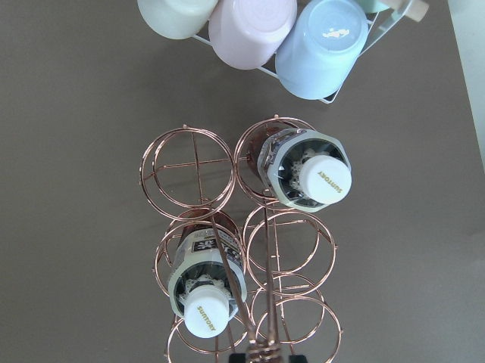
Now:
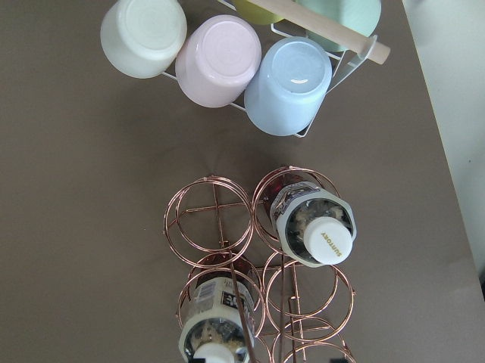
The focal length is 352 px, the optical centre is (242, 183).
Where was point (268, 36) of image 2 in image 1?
out of view
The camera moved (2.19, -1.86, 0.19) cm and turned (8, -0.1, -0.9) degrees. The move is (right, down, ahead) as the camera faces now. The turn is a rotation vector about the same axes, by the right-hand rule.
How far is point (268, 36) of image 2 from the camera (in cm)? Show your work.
Same point in image 1: out of view, so can't triangulate
Depth by eye ≈ 43.3 cm
